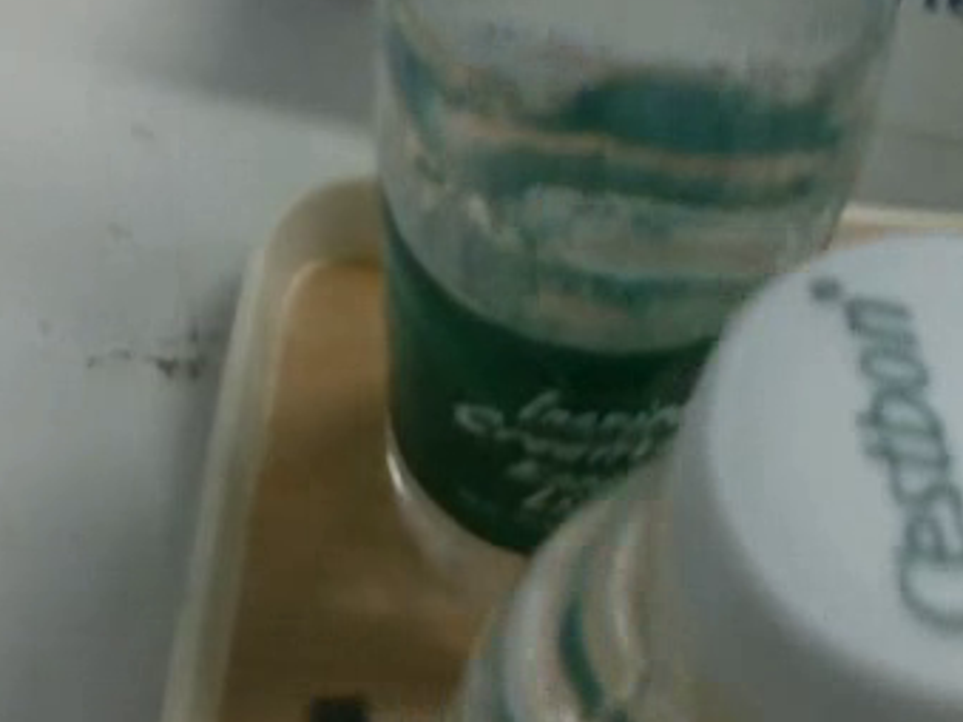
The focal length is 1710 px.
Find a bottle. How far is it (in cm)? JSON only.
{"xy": [637, 7], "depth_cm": 17.3}
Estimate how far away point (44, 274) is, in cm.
32.9
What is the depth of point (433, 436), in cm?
25.0
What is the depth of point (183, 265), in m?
0.33
